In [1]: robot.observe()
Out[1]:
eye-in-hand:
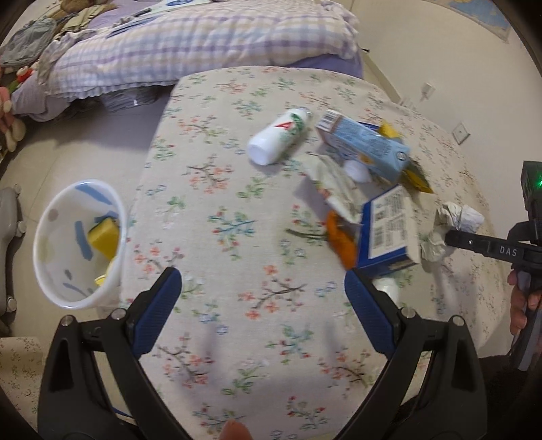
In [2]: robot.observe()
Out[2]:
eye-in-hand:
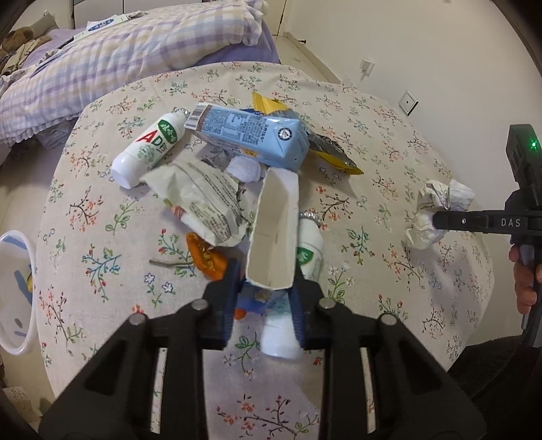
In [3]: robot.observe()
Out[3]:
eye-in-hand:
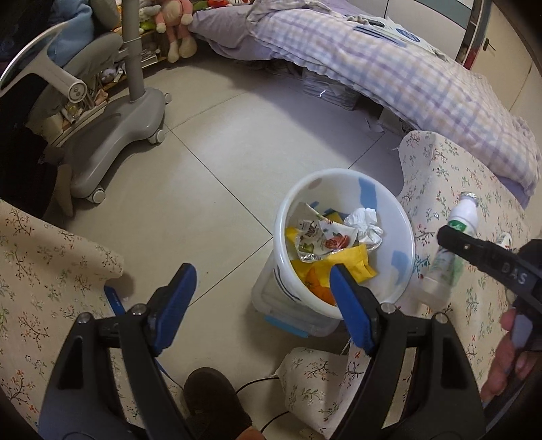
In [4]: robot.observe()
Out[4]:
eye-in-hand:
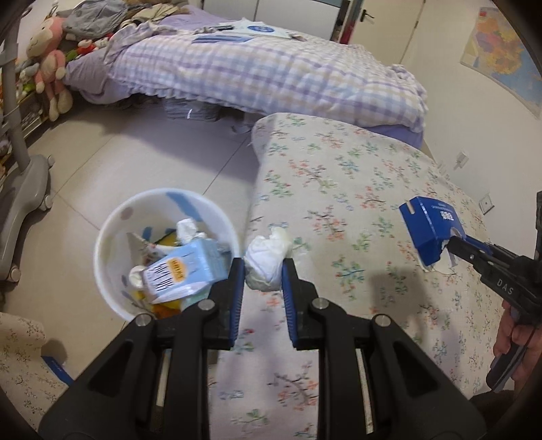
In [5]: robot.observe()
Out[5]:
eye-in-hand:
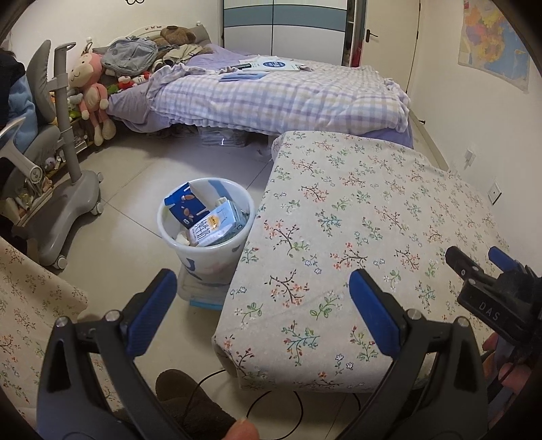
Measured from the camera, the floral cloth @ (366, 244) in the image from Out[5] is 30.7 centimeters away.
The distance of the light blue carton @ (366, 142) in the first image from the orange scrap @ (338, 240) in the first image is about 11.4 centimeters.
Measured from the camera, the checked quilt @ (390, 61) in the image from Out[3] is 37.5 centimeters away.
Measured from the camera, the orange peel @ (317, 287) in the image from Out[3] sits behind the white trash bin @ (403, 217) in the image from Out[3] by 4.6 centimeters.
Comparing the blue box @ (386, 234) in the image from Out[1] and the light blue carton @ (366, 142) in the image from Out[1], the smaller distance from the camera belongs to the blue box.
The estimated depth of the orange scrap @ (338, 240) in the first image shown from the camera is 19.5 centimeters.
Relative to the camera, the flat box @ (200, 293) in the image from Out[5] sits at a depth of 44.1 centimeters.
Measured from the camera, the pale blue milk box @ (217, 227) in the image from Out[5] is 36.4 centimeters away.
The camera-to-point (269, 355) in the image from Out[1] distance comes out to 15.4 centimeters.
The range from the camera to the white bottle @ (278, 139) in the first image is 22.6 centimeters.
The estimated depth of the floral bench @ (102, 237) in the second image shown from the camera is 15.6 centimeters.
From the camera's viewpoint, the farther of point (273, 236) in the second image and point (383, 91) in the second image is point (383, 91) in the second image.
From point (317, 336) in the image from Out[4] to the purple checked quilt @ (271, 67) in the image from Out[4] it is 58.0 centimeters.
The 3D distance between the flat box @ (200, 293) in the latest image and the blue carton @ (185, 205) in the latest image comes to 20.9 centimeters.
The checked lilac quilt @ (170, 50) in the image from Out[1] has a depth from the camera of 37.1 centimeters.
